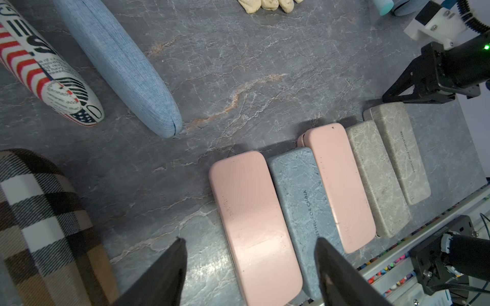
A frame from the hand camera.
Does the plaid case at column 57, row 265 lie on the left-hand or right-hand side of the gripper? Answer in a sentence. The side of the gripper that the plaid case at column 57, row 265 is on is the left.
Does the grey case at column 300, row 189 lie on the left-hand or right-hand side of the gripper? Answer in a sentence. The side of the gripper that the grey case at column 300, row 189 is on is the right.
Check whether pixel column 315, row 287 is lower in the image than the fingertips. Yes.
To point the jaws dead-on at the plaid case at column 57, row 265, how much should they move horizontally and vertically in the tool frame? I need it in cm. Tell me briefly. Move 12.6 cm to the left and 2.7 cm down.
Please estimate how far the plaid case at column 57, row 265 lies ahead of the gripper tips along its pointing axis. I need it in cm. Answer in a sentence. The gripper's remaining advance to be level with the plaid case at column 57, row 265 is 0.7 cm.
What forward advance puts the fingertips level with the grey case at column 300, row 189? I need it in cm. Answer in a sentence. Along the tool axis, the grey case at column 300, row 189 sits beyond the tool tip by 10.5 cm.
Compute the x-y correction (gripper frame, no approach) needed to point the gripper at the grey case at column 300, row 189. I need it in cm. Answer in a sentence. Move the gripper 6.5 cm to the right and 4.6 cm down.
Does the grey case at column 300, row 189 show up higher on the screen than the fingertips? Yes.
